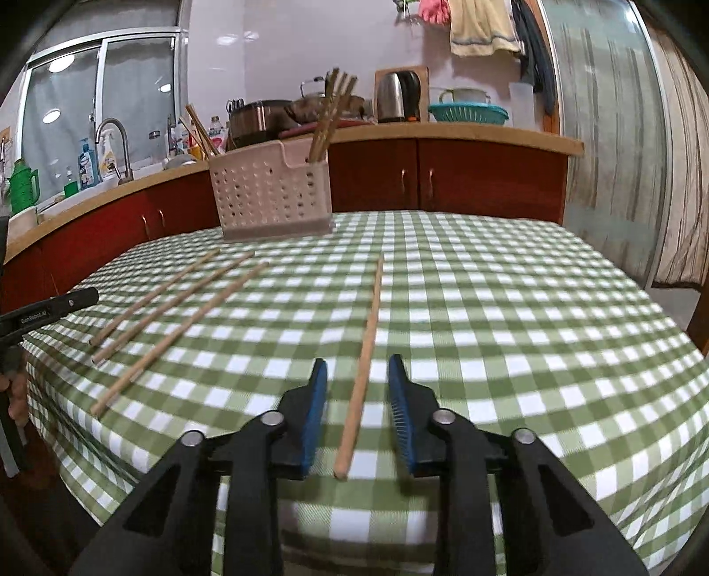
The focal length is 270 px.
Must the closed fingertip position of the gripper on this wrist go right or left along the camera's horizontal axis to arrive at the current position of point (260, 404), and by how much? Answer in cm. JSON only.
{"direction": "left", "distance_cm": 5.3}

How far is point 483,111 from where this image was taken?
64.4cm

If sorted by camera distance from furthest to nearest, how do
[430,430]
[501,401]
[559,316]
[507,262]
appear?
[507,262], [559,316], [501,401], [430,430]

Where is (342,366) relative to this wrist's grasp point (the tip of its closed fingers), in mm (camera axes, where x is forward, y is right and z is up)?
(23, -9, -2)

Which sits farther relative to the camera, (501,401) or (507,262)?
(507,262)

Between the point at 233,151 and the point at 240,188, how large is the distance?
58 millimetres

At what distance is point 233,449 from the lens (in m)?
0.06

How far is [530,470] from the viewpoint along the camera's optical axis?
52 mm

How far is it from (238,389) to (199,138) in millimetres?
385

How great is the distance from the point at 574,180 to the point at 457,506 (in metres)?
1.49

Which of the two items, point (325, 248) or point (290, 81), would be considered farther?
point (290, 81)

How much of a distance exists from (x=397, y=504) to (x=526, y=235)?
1.319 feet

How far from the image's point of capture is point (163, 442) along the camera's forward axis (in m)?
0.10

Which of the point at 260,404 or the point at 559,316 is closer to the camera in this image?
the point at 260,404

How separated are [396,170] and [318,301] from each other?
0.55 m

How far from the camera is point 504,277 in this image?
236 mm

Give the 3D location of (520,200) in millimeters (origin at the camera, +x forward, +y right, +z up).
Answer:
(521, 381, 229)

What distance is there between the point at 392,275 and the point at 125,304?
1.066 ft

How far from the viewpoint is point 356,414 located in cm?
12.1

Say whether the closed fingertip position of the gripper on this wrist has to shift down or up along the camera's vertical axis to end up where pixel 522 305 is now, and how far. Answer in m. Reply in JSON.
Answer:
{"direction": "up", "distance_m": 0.031}

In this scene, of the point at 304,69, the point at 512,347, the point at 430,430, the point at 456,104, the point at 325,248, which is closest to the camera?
the point at 430,430

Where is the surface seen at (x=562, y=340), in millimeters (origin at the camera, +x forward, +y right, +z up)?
(149, 145, -29)

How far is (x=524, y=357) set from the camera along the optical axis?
0.468 feet

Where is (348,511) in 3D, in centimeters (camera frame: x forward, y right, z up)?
(8.0, -0.3, -8.1)

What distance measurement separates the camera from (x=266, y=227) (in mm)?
378

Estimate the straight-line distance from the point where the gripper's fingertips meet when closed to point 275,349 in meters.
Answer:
0.07

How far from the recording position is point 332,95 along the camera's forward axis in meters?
0.25
